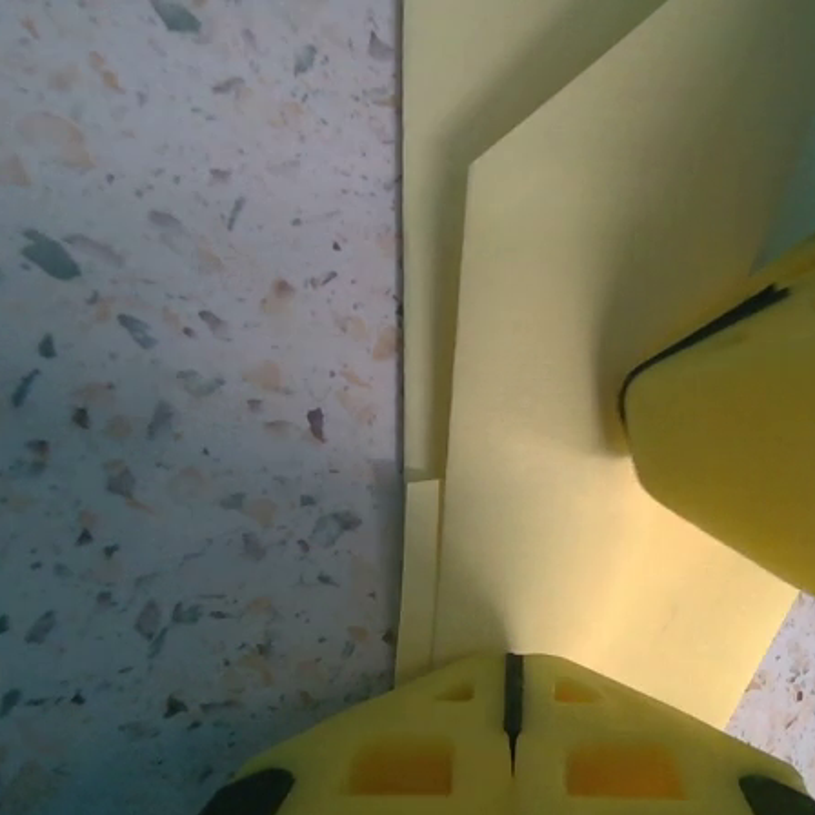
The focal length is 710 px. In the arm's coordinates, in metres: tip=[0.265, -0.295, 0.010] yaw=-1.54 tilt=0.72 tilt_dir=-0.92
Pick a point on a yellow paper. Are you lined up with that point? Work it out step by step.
Yellow paper: at (623, 208)
Going straight down, the gripper lands at: (499, 687)
Gap right in the picture ≈ 0.017 m
Gap up in the picture ≈ 0.065 m
Picture right, in the arm's axes = (cos(yaw), sin(yaw)) = (cos(-1.54), sin(-1.54)) = (0.031, -1.000)
Picture up, in the arm's axes = (-sin(yaw), cos(yaw)) = (1.000, 0.031)
Move = gap right × picture right + gap up × picture up = 0.017 × (0.031, -1.000) + 0.065 × (1.000, 0.031) = (0.066, -0.015) m
Target = tip + move = (0.265, -0.295) + (0.066, -0.015) = (0.331, -0.310) m
Distance to move = √(0.066² + (-0.015)²) = 0.068 m
Lined up (within 0.02 m)? 0.068 ≥ 0.02, so no
